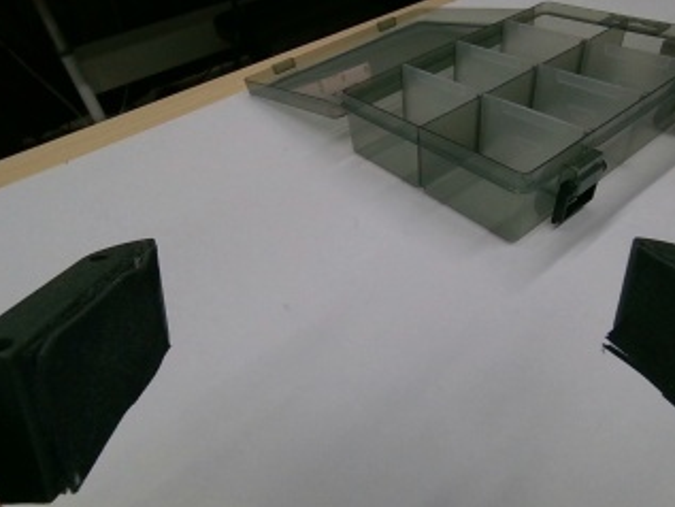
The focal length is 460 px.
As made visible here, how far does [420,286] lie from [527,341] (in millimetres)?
51

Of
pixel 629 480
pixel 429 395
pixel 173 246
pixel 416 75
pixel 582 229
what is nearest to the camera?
pixel 629 480

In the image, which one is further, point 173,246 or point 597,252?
point 173,246

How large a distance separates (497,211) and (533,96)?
103mm

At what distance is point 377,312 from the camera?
0.203 metres

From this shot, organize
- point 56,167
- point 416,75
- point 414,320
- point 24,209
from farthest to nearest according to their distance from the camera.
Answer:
point 56,167
point 24,209
point 416,75
point 414,320

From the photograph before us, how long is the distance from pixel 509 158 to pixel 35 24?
1621mm

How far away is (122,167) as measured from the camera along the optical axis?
325mm

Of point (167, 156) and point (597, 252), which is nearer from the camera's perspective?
point (597, 252)

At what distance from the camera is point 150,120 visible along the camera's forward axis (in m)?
0.421

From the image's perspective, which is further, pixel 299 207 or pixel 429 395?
pixel 299 207

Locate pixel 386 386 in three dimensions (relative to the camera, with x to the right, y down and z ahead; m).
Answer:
(0.019, 0.051, 0.176)

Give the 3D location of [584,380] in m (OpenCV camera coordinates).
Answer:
(0.091, 0.047, 0.165)

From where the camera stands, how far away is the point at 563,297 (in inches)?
7.62

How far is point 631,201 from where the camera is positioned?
0.231 meters

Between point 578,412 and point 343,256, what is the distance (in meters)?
0.122

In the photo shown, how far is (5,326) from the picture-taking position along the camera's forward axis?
0.063m

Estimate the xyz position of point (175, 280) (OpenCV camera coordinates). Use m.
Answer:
(-0.081, 0.013, 0.235)

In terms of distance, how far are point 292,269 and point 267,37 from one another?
3.681 feet

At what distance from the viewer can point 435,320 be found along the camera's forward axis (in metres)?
0.194

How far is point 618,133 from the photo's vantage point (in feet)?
0.724

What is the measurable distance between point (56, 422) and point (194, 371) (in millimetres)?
135

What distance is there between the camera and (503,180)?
198 millimetres
